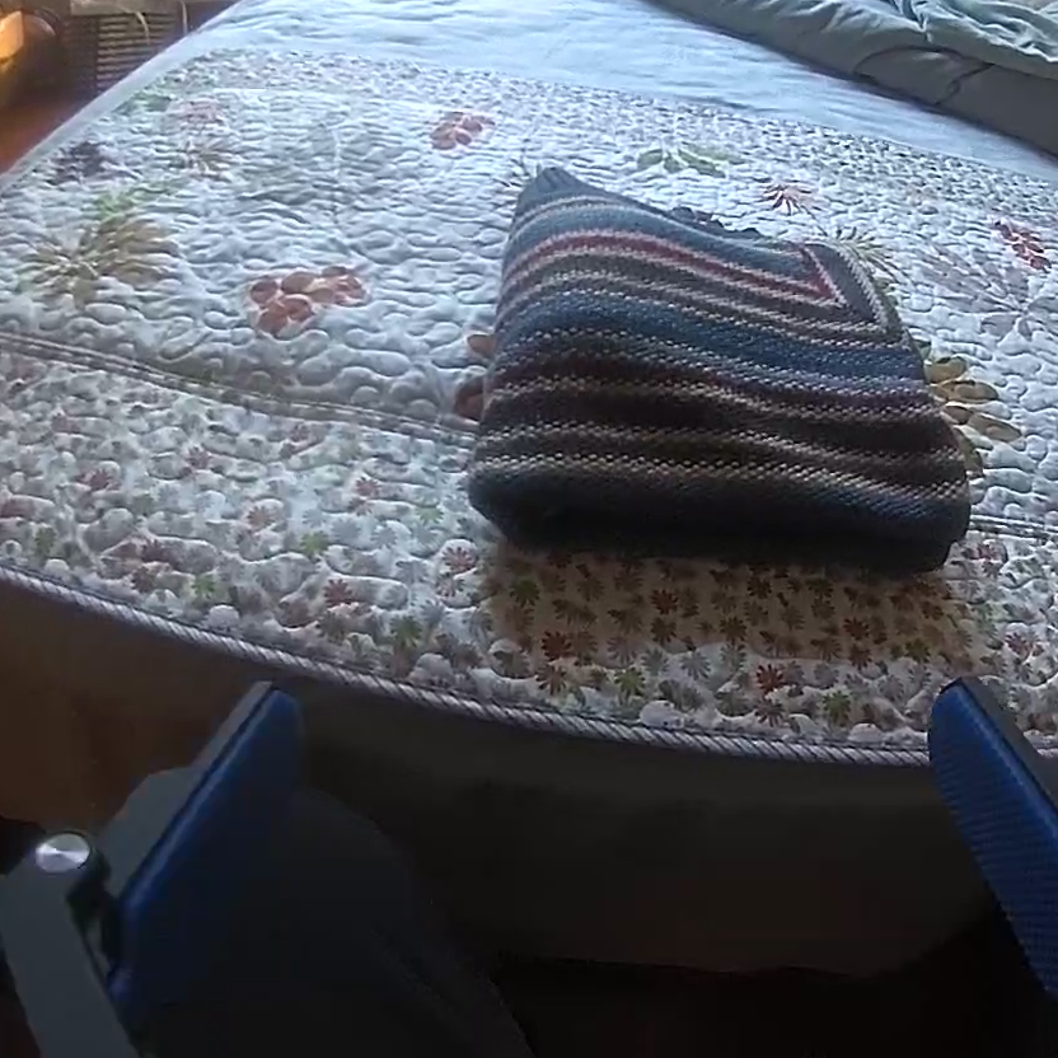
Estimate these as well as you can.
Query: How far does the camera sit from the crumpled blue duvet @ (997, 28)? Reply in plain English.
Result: It's 0.999 m away.
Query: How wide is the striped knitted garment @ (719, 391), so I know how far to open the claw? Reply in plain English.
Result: Somewhere near 0.244 m.
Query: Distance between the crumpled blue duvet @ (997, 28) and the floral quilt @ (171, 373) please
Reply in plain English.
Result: Straight line: 1.234 m.
